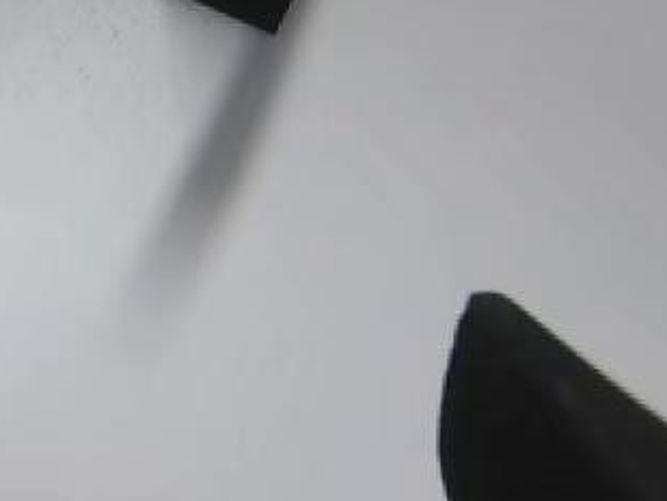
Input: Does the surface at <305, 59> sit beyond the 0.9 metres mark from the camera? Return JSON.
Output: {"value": false}
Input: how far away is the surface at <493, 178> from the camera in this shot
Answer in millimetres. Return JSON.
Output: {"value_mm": 364}
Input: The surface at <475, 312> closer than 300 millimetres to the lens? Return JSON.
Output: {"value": true}
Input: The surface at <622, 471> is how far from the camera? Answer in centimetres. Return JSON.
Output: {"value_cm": 8.8}
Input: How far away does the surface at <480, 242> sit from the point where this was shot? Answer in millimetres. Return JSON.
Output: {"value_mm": 356}
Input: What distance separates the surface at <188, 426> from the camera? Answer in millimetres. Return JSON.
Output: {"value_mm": 321}
